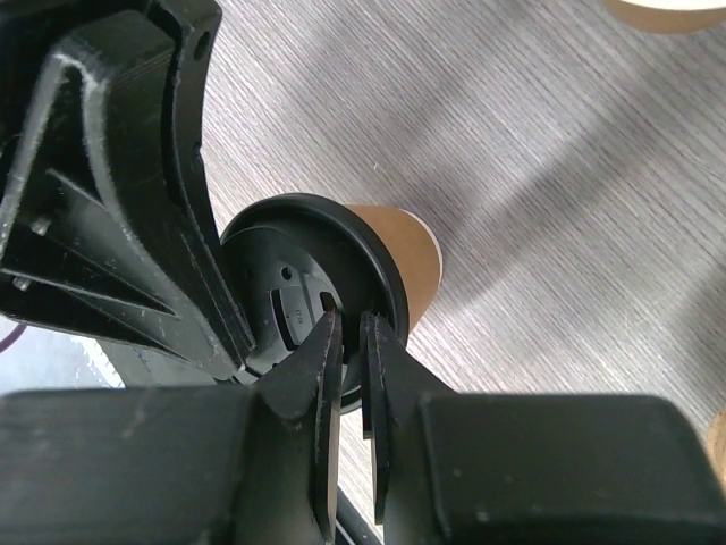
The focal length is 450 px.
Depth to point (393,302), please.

153 millimetres, roughly.

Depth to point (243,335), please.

162 millimetres, roughly.

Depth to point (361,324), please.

146 millimetres, roughly.

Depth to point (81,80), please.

82 millimetres, roughly.

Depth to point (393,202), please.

242 millimetres, roughly.

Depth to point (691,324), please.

190 millimetres, roughly.

